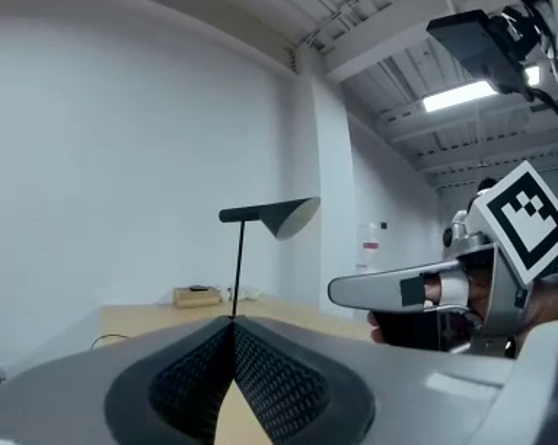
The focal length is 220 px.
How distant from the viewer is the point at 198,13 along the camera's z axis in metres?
1.093

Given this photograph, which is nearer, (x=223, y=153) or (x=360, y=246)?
(x=223, y=153)

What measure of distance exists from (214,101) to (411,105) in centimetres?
295.8

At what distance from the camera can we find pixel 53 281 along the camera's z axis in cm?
64.8

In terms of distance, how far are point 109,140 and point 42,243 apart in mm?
605

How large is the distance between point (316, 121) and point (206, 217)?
1.162 meters

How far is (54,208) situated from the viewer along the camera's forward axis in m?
0.665

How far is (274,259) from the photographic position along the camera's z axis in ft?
5.215

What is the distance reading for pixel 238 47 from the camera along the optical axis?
1.397 meters

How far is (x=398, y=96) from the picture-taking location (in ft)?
9.040

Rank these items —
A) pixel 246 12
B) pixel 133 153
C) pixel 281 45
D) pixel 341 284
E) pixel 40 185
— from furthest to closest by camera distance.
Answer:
pixel 281 45 → pixel 246 12 → pixel 133 153 → pixel 40 185 → pixel 341 284

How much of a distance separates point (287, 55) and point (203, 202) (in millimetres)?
1617

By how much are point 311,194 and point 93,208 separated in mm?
1417

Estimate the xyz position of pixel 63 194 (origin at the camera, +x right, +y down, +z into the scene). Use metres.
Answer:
(-0.962, -0.127, 0.694)

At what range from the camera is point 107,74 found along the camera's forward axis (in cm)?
80.7

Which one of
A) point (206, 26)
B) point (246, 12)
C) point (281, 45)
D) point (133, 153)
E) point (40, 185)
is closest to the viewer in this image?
point (40, 185)

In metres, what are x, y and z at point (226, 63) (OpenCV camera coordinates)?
(-0.333, -1.182, 1.374)

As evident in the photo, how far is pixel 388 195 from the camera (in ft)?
10.739

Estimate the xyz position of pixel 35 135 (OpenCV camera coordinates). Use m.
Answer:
(-1.088, -0.408, 0.581)

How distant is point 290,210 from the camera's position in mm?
554

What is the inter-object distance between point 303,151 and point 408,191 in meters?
3.288

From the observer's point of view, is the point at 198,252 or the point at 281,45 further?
the point at 281,45

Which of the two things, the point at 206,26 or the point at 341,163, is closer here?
the point at 206,26
